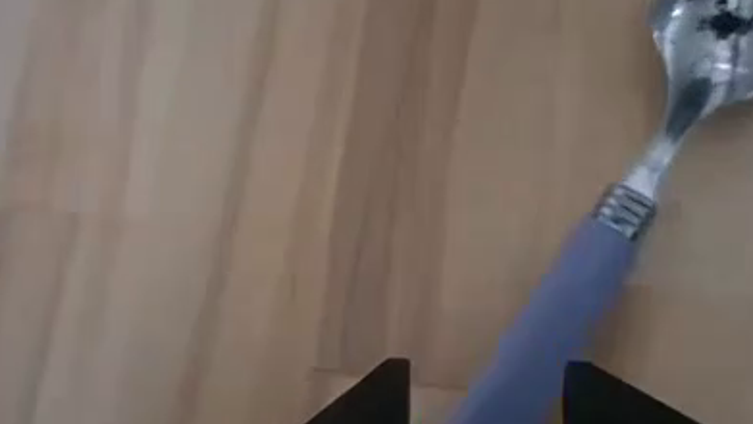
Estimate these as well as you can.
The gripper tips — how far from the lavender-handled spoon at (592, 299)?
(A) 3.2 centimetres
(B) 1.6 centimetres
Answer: A
